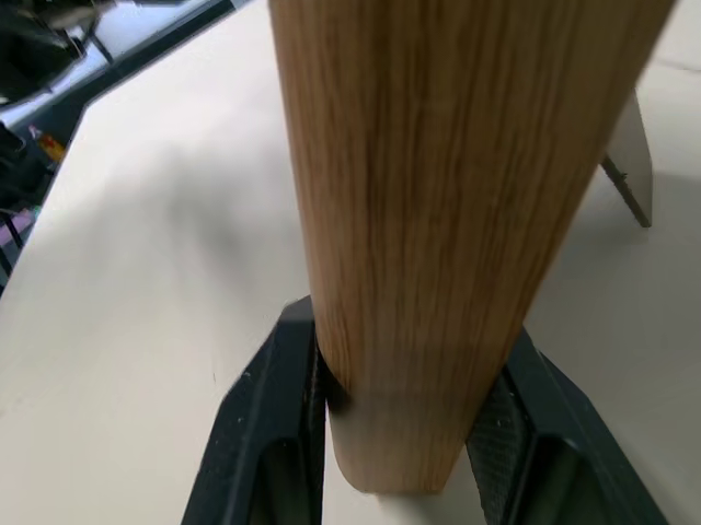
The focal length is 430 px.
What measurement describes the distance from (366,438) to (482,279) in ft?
0.138

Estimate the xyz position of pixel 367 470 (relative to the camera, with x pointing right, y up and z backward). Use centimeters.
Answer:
(0.5, -4.4, -9.0)

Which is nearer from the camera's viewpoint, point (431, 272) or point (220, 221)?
point (431, 272)

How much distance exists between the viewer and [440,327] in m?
0.056

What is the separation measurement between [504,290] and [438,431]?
33mm

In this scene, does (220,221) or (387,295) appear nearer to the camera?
(387,295)

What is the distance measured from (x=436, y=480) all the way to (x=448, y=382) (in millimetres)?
40

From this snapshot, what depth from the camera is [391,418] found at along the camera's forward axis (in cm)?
7.2

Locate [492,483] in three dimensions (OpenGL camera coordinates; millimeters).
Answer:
(23, -35, -68)

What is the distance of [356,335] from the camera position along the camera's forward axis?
59 millimetres

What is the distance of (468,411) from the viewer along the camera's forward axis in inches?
2.73

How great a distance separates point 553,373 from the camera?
0.063 meters

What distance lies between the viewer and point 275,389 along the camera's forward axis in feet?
0.198

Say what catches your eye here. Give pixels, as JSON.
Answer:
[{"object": "easel stand", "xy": [631, 154]}]

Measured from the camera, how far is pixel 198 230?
0.843 ft

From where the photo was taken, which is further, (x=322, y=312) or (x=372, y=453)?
(x=372, y=453)

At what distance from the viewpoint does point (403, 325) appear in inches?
2.20

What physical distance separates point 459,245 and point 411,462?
0.055m
